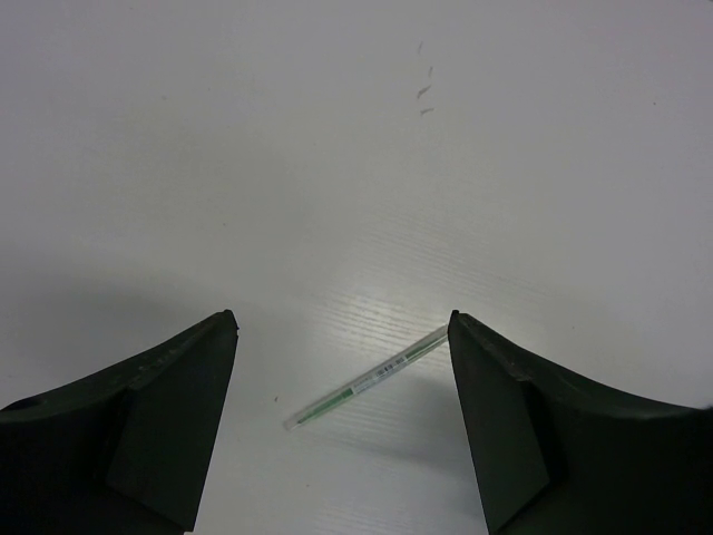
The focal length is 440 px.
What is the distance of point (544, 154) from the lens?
385mm

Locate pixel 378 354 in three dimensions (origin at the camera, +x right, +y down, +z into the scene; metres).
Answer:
(0.013, 0.066, 0.334)

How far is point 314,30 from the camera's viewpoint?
354 mm

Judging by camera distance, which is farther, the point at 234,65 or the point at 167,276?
the point at 234,65

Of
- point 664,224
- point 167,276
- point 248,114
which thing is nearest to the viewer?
point 167,276

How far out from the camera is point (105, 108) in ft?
1.031

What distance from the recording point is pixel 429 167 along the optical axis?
36.0cm

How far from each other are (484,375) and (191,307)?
0.252m

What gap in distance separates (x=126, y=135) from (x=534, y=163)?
12.98 inches

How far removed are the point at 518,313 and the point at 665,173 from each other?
0.685ft

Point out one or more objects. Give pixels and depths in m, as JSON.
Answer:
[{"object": "green pen", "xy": [362, 385], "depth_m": 0.329}, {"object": "table", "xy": [335, 134], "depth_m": 0.347}]

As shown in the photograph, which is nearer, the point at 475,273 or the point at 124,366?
the point at 124,366

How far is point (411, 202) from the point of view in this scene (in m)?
0.354

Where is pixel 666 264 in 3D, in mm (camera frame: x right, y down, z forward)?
(282, -3, 398)

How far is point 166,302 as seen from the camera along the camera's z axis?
12.13 inches

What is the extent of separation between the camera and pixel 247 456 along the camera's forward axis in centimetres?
30.8

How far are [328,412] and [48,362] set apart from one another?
7.59 inches

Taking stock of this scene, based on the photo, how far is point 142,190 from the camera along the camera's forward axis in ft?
1.028
